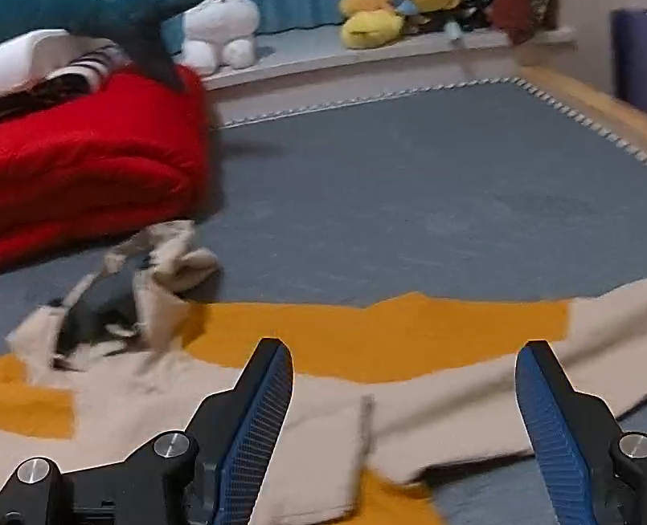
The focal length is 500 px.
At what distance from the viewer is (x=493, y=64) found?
1217mm

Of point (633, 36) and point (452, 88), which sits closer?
point (633, 36)

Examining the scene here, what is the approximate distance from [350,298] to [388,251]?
0.107m

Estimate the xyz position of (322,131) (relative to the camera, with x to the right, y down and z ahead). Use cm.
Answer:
(-0.5, -30.1, 111.9)

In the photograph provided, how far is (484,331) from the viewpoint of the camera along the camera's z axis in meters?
0.491

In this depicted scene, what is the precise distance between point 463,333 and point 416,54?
0.940m

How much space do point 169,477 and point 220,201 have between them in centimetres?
86.7

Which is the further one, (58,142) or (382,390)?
(58,142)

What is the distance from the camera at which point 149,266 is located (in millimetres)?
553

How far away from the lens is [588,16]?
3.685 feet

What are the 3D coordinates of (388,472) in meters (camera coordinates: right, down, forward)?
(0.048, 0.171, 0.376)

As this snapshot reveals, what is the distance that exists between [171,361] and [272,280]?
0.193 meters

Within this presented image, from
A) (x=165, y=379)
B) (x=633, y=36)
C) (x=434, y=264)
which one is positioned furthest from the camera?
(x=633, y=36)

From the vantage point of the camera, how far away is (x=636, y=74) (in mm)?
963

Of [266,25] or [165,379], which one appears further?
[266,25]

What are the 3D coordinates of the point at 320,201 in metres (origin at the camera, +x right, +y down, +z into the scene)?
(-0.006, -0.102, 0.838)

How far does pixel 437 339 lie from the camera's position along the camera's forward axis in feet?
1.629

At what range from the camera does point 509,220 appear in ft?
2.242

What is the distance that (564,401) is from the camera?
0.095 meters

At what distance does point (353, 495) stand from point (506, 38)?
1.222 metres

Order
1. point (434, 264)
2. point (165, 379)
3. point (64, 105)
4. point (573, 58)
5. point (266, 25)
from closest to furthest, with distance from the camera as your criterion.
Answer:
point (165, 379)
point (434, 264)
point (64, 105)
point (573, 58)
point (266, 25)

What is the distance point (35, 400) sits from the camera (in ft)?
1.584

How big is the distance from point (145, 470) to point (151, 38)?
931 millimetres
